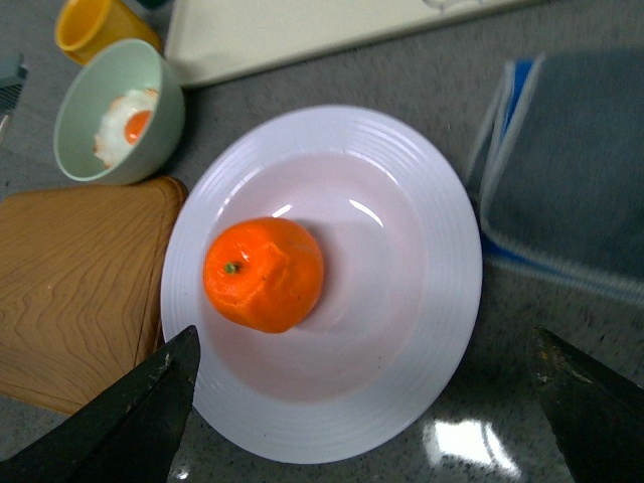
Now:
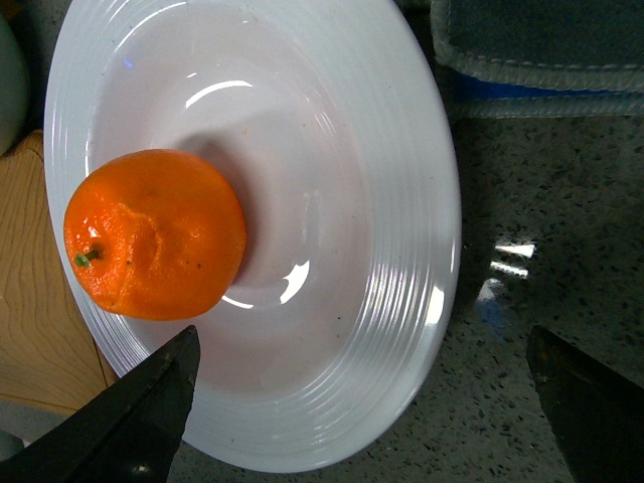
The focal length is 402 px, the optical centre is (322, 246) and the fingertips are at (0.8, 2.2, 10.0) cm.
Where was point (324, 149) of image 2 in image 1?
[396, 256]
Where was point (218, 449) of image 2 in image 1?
[249, 440]
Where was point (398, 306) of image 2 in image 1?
[424, 359]
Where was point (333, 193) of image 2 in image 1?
[392, 284]
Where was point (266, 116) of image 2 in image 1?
[360, 225]
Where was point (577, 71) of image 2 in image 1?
[544, 256]
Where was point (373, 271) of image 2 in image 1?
[414, 334]
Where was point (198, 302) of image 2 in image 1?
[283, 323]
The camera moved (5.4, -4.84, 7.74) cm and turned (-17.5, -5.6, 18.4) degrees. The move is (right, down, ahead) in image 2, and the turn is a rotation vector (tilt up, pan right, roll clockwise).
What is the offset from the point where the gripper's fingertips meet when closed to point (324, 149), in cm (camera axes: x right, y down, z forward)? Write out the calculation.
Match in image 1: (396, 256)
Lens distortion: small
With the camera's turn undone = (396, 256) rotated by (17.5, 5.6, -18.4) degrees = (421, 98)
Parallax in x = 421 - 324 = 97 px
Pixels from centre = 421 - 322 = 99 px
Depth = (focal length * move right - pixels from centre * move ahead) / parallax = (402 * 5.4 - 99 * 7.74) / 97 = (2170.8 - 766.26) / 97 = 1404.54 / 97 = 14.5 cm
Right of the camera = (x - centre x) * depth / focal length = (324 - 322) * 14.5 / 402 = 0.1 cm
Down from the camera = (y - centre y) * depth / focal length = (149 - 246) * 14.5 / 402 = -3.5 cm
From the fingertips = (right, down, depth) - fingertips = (0.1, -3.5, 14.5) - (0.8, 2.2, 10.0) = (-0.7, -5.7, 4.5) cm
Between the fingers? no
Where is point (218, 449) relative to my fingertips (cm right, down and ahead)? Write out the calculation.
Match in image 1: (249, 440)
Lens distortion: small
With the camera's turn undone = (249, 440) rotated by (17.5, 5.6, -18.4) degrees = (333, 311)
Parallax in y = 311 - 449 = -138 px
Pixels from centre = 311 - 246 = 65 px
Depth = (focal length * move down - pixels from centre * move ahead) / parallax = (402 * (-4.84) - 65 * 7.74) / (-138) = (-1945.68 - 503.1) / (-138) = -2448.78 / (-138) = 17.7 cm
Right of the camera = (x - centre x) * depth / focal length = (218 - 322) * 17.7 / 402 = -4.6 cm
Down from the camera = (y - centre y) * depth / focal length = (449 - 246) * 17.7 / 402 = 8.9 cm
From the fingertips = (right, down, depth) - fingertips = (-4.6, 8.9, 17.7) - (0.8, 2.2, 10.0) = (-5.4, 6.7, 7.7) cm
Between the fingers? no
